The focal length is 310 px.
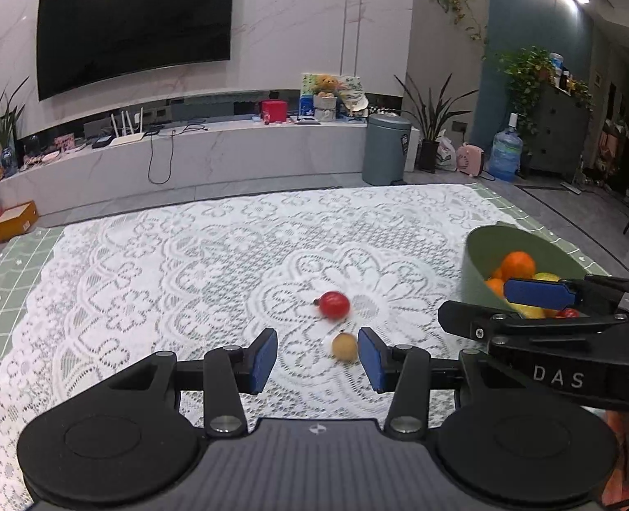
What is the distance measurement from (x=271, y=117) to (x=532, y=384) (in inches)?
71.79

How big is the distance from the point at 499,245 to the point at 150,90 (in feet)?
6.15

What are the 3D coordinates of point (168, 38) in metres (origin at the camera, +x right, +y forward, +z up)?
(-0.797, 1.231, 1.191)

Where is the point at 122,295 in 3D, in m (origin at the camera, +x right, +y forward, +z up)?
(-0.239, 0.326, -0.048)

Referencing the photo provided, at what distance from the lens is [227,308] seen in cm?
32.5

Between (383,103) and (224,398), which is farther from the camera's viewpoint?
(383,103)

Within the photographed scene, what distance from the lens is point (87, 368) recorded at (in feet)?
0.77

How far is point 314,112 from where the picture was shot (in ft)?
5.89

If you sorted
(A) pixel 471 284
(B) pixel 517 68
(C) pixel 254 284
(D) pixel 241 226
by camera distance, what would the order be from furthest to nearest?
1. (B) pixel 517 68
2. (D) pixel 241 226
3. (C) pixel 254 284
4. (A) pixel 471 284

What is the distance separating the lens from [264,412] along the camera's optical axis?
0.23m

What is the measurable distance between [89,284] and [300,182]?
147.9 cm

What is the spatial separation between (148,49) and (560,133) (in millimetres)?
3475

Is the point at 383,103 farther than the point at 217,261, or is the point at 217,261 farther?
the point at 383,103

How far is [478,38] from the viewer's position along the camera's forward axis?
5.735 feet

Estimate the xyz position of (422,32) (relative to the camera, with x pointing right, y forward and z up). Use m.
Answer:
(0.762, 1.669, 1.601)

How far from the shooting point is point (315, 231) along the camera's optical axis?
0.47 metres

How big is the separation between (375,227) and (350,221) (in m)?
0.04

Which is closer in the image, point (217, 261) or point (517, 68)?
point (217, 261)

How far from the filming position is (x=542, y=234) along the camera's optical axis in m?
0.53

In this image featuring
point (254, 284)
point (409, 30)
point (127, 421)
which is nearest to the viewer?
point (127, 421)

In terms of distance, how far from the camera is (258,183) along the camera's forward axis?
66.34 inches

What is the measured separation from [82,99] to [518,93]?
3.32m

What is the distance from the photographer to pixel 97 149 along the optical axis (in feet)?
4.34
